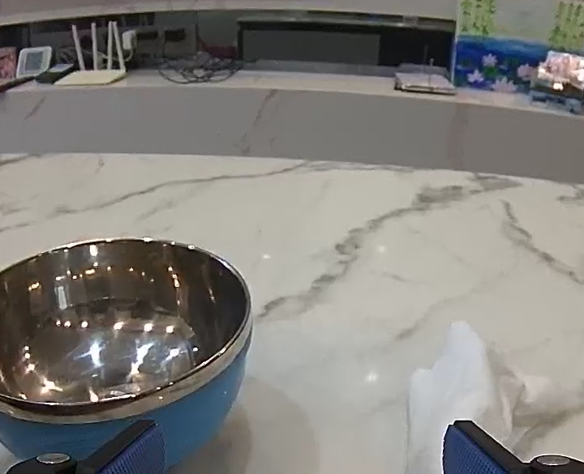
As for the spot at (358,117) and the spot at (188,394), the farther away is the spot at (358,117).
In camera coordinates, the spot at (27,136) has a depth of 64.3 inches.
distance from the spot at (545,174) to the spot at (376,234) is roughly 45.4 inches
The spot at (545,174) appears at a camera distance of 57.1 inches.
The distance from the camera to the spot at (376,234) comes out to 18.3 inches.
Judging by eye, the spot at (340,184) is 22.4 inches from the camera.
